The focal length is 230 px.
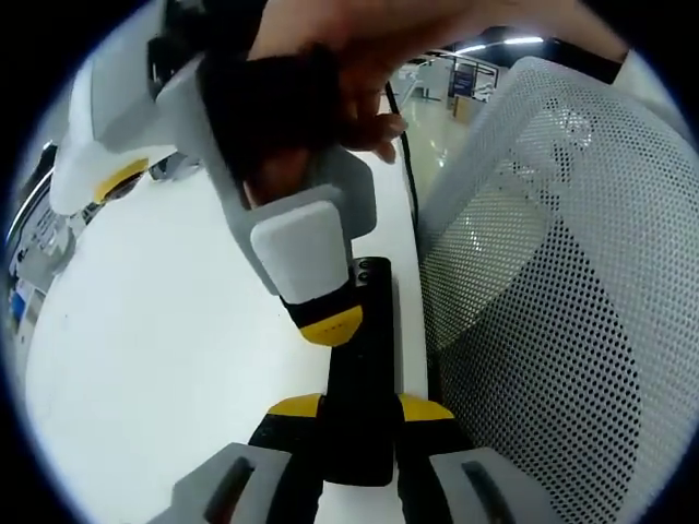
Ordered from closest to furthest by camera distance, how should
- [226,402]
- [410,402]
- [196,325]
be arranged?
1. [410,402]
2. [226,402]
3. [196,325]

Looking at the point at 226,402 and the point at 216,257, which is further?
the point at 216,257

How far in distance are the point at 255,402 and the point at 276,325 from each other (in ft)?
0.186

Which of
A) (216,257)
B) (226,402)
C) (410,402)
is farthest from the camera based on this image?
(216,257)

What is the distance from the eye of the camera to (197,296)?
0.170 metres

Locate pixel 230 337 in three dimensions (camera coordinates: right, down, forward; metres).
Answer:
(-0.095, 0.045, 0.147)

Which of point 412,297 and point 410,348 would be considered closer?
point 410,348

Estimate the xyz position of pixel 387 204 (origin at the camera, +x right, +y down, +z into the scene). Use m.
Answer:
(0.029, -0.080, 0.248)

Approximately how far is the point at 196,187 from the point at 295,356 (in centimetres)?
37.1

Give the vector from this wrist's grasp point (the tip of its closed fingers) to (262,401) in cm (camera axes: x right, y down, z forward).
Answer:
(-5.8, 2.7, -0.5)

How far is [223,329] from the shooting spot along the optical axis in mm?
151

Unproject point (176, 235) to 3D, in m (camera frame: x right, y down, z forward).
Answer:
(-0.242, -0.054, 0.228)

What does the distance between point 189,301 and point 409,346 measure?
189 millimetres

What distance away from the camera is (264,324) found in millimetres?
155

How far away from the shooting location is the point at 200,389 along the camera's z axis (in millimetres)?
120

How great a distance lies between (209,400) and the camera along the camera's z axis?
116 mm

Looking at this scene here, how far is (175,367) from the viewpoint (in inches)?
5.01

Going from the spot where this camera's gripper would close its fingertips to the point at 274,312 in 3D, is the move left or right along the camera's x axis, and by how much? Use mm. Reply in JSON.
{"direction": "left", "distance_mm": 61}

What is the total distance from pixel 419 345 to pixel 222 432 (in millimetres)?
147

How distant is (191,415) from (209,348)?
5.5 cm

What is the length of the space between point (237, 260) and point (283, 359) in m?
0.111

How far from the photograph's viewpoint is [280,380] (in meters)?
0.130

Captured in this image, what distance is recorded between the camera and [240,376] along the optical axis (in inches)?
5.09

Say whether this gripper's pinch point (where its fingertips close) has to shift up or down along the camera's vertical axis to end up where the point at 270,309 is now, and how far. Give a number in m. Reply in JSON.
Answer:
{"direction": "up", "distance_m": 0.026}

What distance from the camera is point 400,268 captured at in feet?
0.626

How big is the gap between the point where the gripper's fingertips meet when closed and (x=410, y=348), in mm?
42

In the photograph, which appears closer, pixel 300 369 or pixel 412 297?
pixel 300 369
